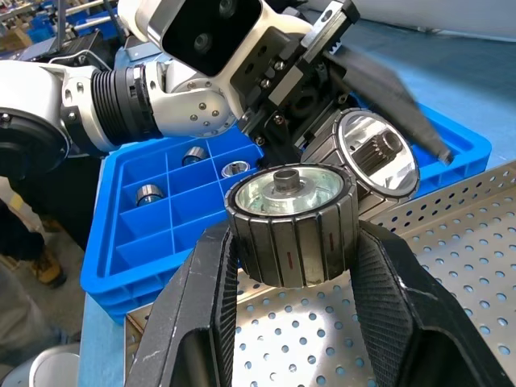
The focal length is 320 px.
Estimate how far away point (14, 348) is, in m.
0.857
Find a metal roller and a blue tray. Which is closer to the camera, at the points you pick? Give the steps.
Metal roller: at (293, 213), depth ≈ 7.8 cm
Blue tray: at (139, 246), depth ≈ 29.4 cm
Comparison: 7.8 < 29.4
Closer to the camera: metal roller
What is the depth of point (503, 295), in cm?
23.2
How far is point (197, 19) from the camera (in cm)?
11.9
